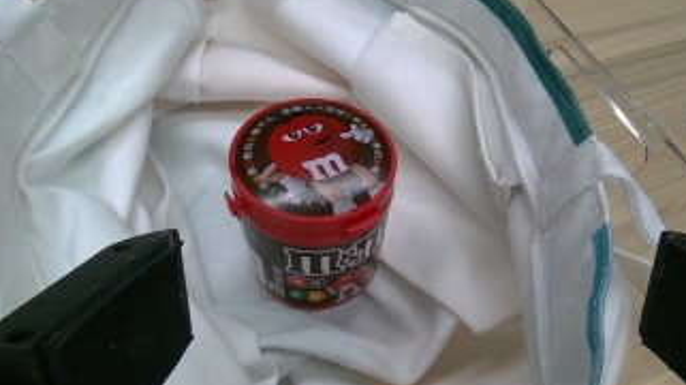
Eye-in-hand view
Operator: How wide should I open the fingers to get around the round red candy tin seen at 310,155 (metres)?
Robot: 0.057 m
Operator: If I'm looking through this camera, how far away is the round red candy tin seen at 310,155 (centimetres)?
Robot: 17.5 cm
